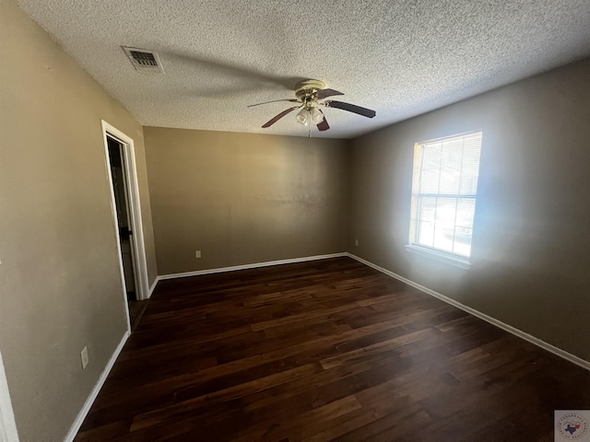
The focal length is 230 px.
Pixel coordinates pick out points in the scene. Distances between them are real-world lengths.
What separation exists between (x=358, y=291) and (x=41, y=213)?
3108 millimetres

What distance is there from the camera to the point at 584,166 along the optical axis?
174 cm

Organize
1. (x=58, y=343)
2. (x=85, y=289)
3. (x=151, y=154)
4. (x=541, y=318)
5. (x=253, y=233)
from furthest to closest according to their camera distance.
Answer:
(x=253, y=233), (x=151, y=154), (x=541, y=318), (x=85, y=289), (x=58, y=343)

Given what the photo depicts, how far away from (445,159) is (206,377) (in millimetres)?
3387

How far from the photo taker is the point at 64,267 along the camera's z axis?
1.35 metres

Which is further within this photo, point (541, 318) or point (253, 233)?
point (253, 233)

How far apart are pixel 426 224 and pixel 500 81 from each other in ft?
5.62

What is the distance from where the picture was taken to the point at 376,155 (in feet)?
12.7

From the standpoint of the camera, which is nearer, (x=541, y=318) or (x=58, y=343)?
(x=58, y=343)

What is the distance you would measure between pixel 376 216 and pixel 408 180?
2.89 feet

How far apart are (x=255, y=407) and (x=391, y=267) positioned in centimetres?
293

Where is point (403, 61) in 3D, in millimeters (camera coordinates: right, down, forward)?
(806, -1191, 1703)

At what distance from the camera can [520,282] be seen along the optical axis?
2.15 m

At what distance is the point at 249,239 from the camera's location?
160 inches

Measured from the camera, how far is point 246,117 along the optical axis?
2.97m

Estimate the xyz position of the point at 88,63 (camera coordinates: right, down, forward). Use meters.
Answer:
(-1.50, -1.14, 1.66)

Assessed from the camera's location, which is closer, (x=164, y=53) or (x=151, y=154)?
(x=164, y=53)

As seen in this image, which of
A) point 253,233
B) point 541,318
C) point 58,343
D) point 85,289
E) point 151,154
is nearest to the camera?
point 58,343

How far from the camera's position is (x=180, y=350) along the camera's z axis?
203cm

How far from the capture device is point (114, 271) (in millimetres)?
2012

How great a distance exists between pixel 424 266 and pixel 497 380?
160 cm

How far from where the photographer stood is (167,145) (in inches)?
136

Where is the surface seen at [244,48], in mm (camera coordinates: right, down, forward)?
(-336, -1156, 1530)
